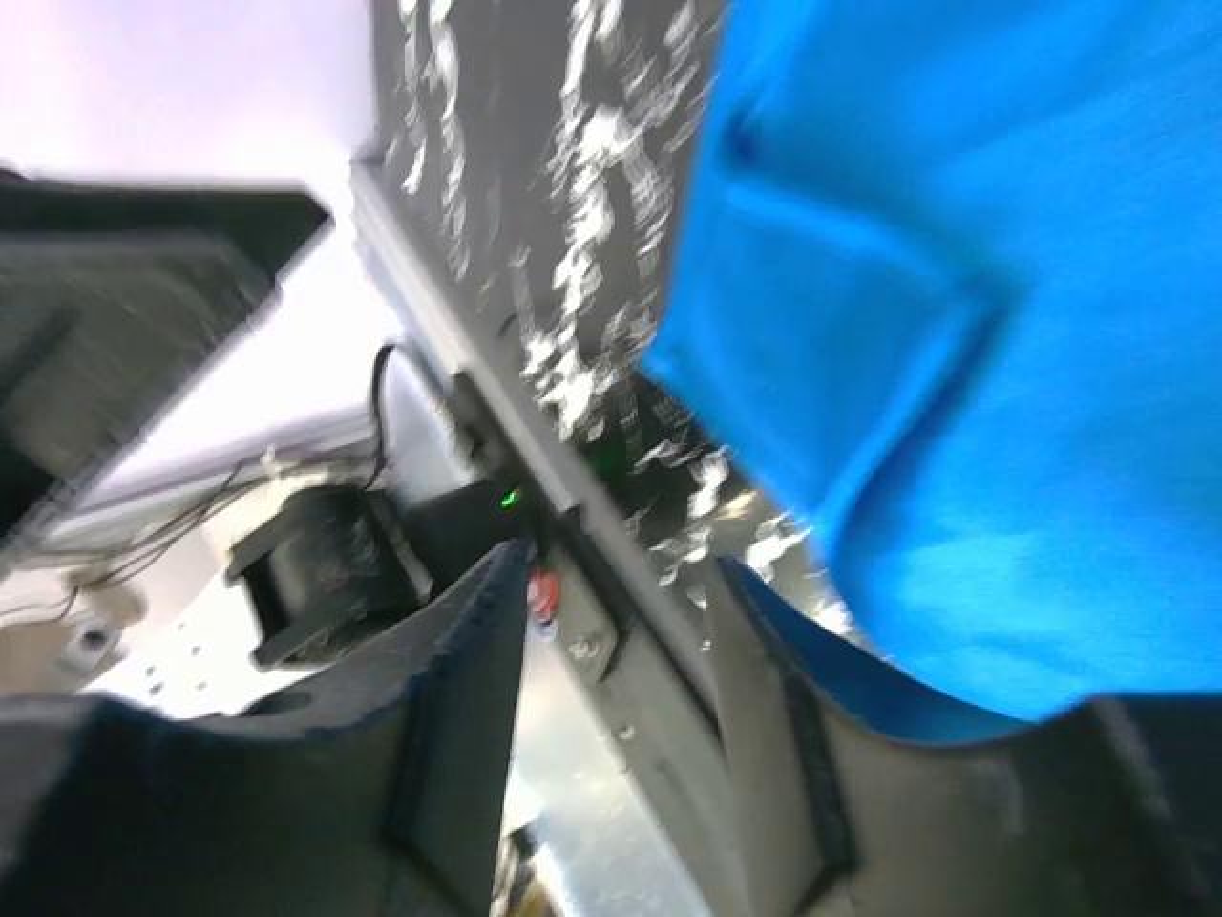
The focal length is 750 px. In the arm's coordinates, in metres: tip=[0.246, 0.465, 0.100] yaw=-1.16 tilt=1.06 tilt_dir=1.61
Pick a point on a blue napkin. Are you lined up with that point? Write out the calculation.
Blue napkin: pixel (944, 323)
Going straight down, the gripper lands at: (886, 457)
Offset right in the image ≈ 0.005 m
Offset up in the image ≈ 0.035 m
Image right, in the arm's axes = (cos(yaw), sin(yaw)) = (cos(-1.16), sin(-1.16)) = (0.399, -0.917)
Image up, in the arm's axes = (-sin(yaw), cos(yaw)) = (0.917, 0.399)
Move = offset right × image right + offset up × image up = 0.005 × (0.399, -0.917) + 0.035 × (0.917, 0.399) = (0.034, 0.009) m
Goal = tip + move = (0.246, 0.465) + (0.034, 0.009) = (0.280, 0.474) m
Distance to move = √(0.034² + 0.009²) = 0.035 m
Lined up (within 0.02 m)? 0.035 ≥ 0.02, so no
